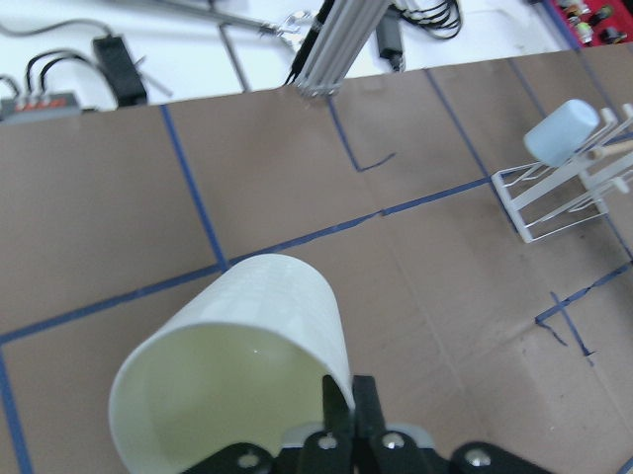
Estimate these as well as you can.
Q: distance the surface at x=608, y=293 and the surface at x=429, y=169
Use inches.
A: Around 15.2 inches.
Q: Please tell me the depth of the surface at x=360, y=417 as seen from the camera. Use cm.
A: Around 13.0 centimeters.
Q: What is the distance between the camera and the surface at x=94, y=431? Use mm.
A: Around 444 millimeters.
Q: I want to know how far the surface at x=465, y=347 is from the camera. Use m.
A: Around 0.642 meters.
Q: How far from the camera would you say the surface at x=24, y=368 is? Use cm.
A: Around 44.3 centimeters.
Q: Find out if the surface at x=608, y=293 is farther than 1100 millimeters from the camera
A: No.
